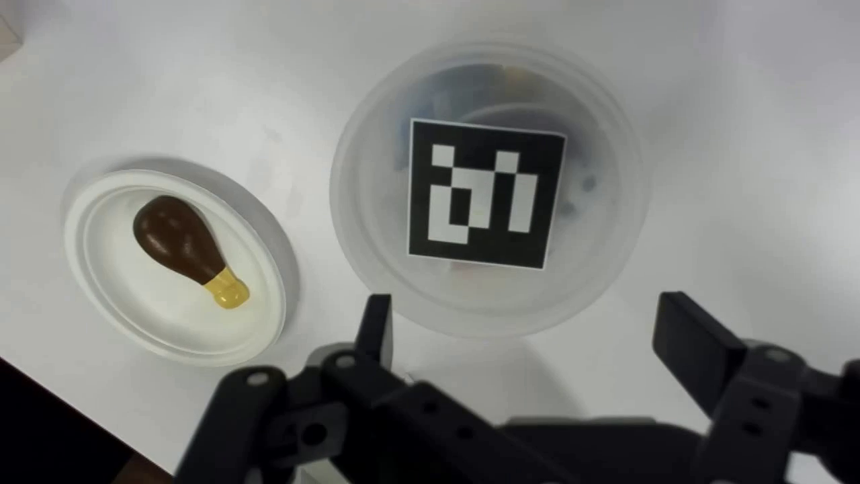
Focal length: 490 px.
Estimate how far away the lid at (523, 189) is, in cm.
18.4
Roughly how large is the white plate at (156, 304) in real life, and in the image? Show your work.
True size ≈ 15.1 cm
Edge pixels: (69, 209), (282, 327)
Size in the image = √((282 − 69)² + (327 − 209)²) = 244 px
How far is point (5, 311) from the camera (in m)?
0.392
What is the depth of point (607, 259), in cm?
19.5
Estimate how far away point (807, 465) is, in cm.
33.3
